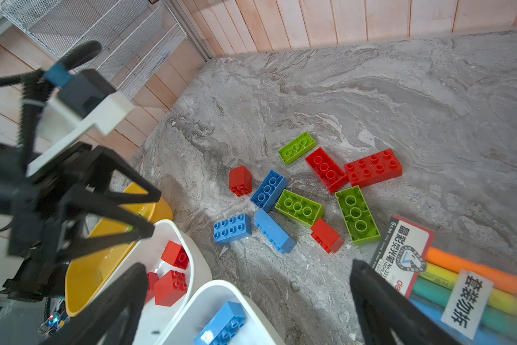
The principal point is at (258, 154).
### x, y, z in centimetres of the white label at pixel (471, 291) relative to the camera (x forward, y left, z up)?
(18.7, -20.2, -11.5)

